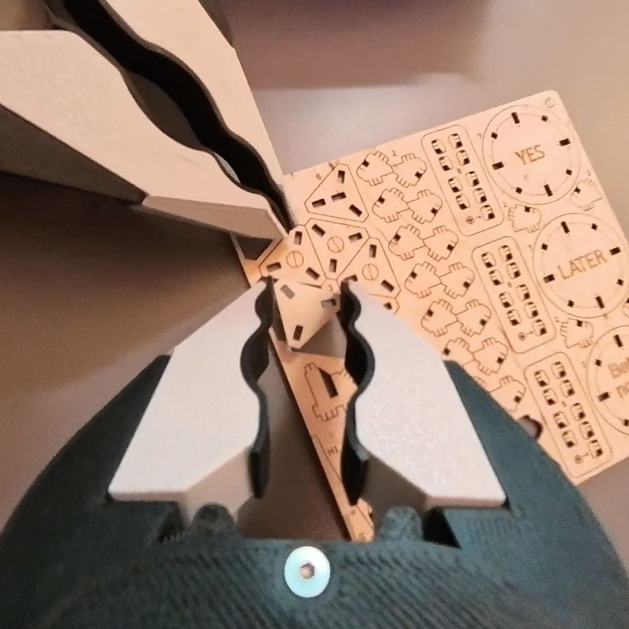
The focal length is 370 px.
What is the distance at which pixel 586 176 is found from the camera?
0.196m

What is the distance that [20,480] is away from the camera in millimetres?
141

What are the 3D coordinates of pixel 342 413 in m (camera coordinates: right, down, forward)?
(0.012, 0.043, 0.161)

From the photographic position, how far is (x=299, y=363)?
16.1cm

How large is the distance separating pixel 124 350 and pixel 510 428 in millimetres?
141

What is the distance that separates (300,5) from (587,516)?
0.756 feet

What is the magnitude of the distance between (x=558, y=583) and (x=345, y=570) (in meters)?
0.030

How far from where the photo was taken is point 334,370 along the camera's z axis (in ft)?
0.535

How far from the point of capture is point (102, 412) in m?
0.077

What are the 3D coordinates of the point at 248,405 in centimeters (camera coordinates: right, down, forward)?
(-1.4, 2.0, 7.9)

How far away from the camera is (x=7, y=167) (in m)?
0.081

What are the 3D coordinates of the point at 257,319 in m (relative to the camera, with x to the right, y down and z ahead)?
(-0.016, 0.002, 0.107)

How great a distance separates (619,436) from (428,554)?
0.603 feet

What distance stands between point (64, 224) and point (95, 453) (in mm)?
126

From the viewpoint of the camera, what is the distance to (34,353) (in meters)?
0.147

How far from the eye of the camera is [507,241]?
18.5 centimetres

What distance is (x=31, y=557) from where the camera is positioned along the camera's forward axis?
54mm

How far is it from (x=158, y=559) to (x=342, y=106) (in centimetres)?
19.2
